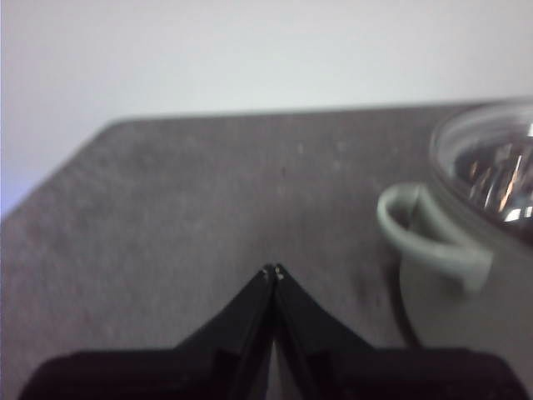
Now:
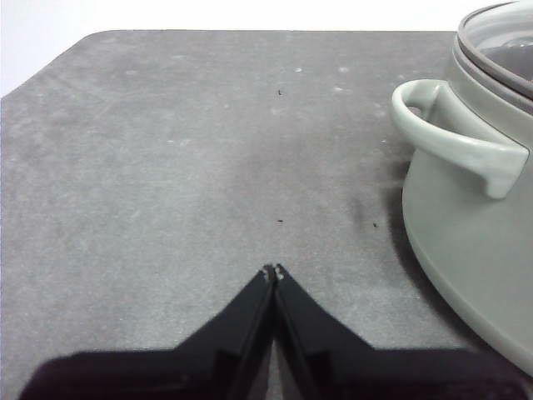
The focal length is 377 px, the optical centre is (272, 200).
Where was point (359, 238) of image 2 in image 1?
[363, 317]
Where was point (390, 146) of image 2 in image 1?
hidden
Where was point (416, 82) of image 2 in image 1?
[399, 188]
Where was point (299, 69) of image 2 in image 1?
[301, 149]
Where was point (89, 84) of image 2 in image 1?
[111, 172]
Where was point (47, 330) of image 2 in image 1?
out of view
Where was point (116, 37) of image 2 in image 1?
[134, 124]
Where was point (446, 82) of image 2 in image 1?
[424, 185]
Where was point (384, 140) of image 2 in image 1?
hidden
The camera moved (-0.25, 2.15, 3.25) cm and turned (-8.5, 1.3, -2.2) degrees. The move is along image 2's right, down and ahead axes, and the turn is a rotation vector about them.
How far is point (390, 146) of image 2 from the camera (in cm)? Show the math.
In image 1: hidden, so can't triangulate
Estimated depth ≈ 38.6 cm
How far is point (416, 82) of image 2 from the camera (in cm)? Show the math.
In image 1: (399, 188)
Lens distortion: small
Corrected for the turn = (399, 188) rotated by (8.5, -1.3, 2.2) degrees = (393, 136)
Disparity in y = 136 − 82 = 54 px
Pixels from centre = 136 − 200 = -64 px
Depth = (focal length × move down − pixels from centre × move ahead) / disparity = (377 × 2.15 − (-64) × 3.25) / 54 = (810.55 − (-208)) / 54 = 1018.55 / 54 = 18.9 cm
